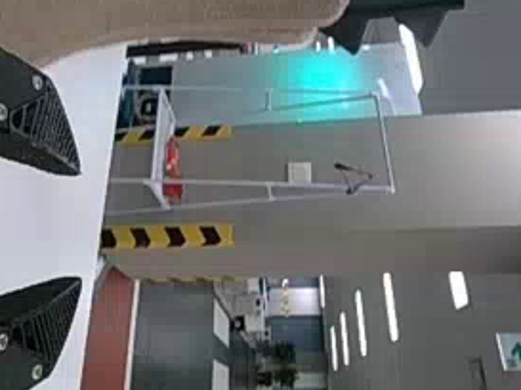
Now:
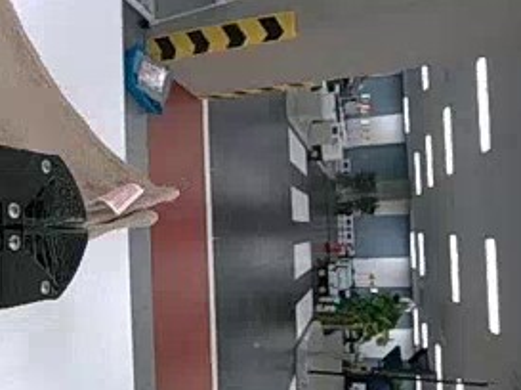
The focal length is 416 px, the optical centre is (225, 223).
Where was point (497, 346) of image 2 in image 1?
out of view
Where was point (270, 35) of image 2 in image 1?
[208, 241]
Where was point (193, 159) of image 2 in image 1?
[117, 341]
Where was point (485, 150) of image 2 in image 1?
[394, 339]
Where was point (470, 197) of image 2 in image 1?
[384, 382]
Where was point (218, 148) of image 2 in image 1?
[144, 326]
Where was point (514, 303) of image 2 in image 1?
out of view
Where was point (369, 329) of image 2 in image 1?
out of view
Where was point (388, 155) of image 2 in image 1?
[306, 327]
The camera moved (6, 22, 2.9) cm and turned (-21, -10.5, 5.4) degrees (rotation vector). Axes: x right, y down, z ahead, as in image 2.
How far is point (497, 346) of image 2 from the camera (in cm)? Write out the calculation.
Match in image 1: out of view, so can't triangulate
Depth ≈ 551.3 cm
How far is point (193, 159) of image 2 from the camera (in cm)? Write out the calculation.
Match in image 1: (117, 341)
Lens distortion: small
With the camera's turn undone = (117, 341) rotated by (21, 10.5, -5.4) degrees = (202, 190)
Disparity in y = 190 - 159 = 31 px
Pixels from centre = 190 - 223 = -33 px
Depth = (focal length * move down - pixels from centre * move ahead) / disparity = (416 * 22 - (-33) * 2.9) / 31 = (9152 - (-95.7)) / 31 = 9247.7 / 31 = 298.3 cm
